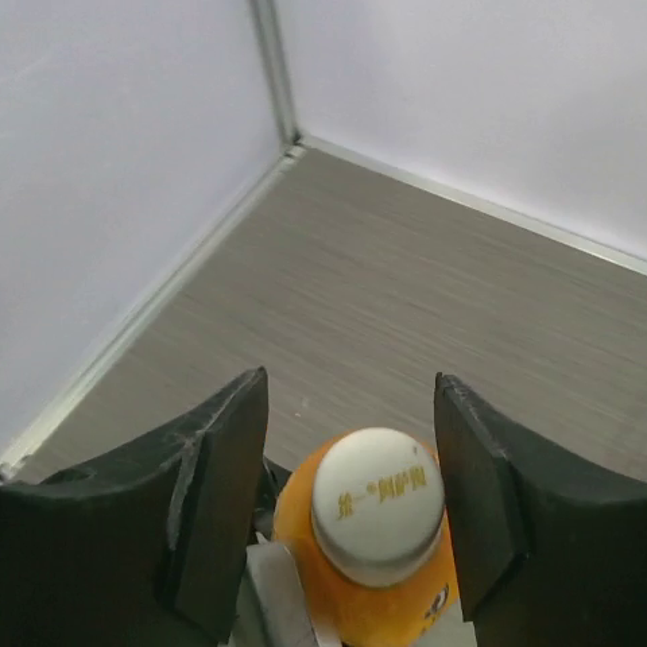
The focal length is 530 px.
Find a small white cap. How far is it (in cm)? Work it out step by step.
Location: (376, 485)
Edges: (312, 507), (442, 507)
Size in pixels = 442 − 312 = 130 px
True size ≈ 2.8 cm
Distance = focal length × true size / size in pixels = 530 × 2.8 / 130 = 11.4 cm
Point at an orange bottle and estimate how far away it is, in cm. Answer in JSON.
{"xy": [359, 518], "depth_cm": 11.2}
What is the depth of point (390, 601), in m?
0.134
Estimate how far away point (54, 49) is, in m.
0.512
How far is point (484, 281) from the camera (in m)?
0.693
